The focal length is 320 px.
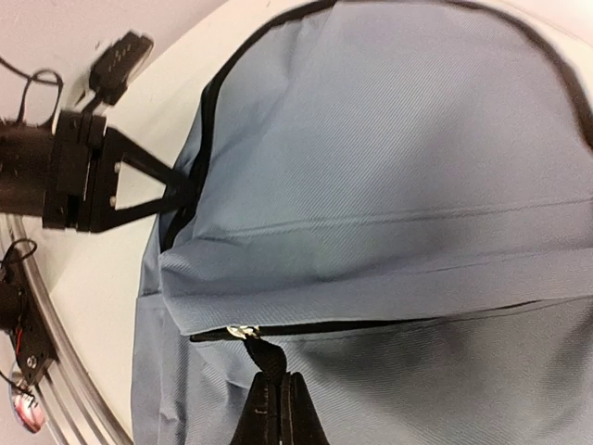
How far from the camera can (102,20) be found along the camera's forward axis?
0.342 metres

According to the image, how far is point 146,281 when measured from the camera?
0.238 m

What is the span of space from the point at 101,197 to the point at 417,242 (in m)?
0.180

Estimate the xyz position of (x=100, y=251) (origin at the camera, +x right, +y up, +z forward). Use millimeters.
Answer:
(-212, -32, 314)

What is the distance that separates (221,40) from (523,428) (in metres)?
0.515

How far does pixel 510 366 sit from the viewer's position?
12.3 cm

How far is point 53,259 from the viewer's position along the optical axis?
33.3cm

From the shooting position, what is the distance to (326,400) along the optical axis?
0.468ft

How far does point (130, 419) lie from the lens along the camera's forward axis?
236 millimetres

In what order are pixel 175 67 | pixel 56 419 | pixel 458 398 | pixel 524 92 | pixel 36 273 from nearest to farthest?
pixel 458 398, pixel 524 92, pixel 56 419, pixel 36 273, pixel 175 67

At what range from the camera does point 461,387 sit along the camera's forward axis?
0.420ft

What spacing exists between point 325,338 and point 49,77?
0.480 m

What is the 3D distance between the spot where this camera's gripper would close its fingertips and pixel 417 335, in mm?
77

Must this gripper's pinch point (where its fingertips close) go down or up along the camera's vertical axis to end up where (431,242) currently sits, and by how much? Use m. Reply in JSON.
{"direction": "up", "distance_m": 0.042}

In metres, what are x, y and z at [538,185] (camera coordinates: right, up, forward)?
(0.135, 0.020, 0.136)

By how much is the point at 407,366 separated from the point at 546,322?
7.8cm

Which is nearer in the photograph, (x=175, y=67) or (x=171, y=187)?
(x=171, y=187)

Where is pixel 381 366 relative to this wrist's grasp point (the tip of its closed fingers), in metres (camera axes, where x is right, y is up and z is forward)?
(0.043, -0.019, 0.049)

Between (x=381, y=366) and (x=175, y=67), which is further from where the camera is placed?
(x=175, y=67)

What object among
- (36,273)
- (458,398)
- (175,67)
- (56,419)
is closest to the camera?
(458,398)

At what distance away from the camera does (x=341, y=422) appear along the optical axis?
0.137 metres

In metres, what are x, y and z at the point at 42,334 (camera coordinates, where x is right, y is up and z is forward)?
(-0.283, -0.127, 0.273)

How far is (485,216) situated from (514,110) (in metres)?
0.075

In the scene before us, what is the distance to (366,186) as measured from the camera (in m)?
0.170

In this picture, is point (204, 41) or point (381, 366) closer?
point (381, 366)

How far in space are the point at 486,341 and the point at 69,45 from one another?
548 millimetres

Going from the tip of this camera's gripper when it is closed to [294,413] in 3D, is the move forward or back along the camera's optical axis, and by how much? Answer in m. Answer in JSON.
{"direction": "back", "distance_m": 0.026}
